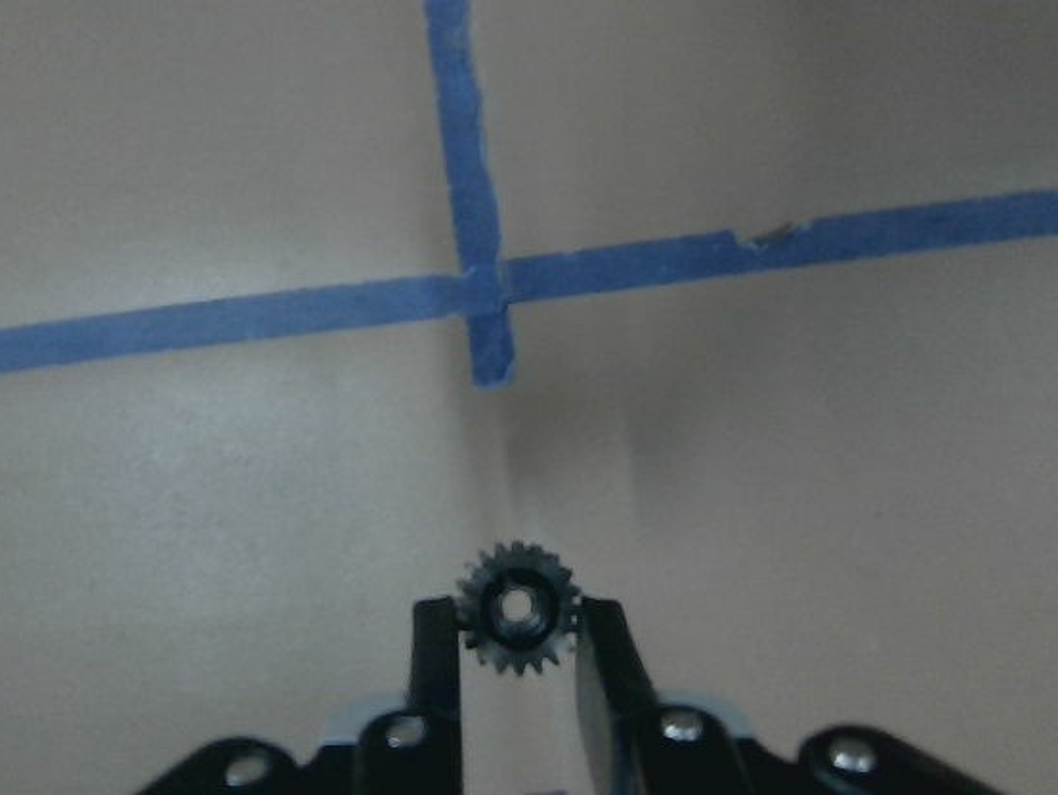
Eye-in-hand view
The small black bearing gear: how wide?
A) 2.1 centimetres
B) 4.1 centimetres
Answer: A
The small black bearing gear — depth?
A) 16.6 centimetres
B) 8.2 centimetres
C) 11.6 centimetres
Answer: A
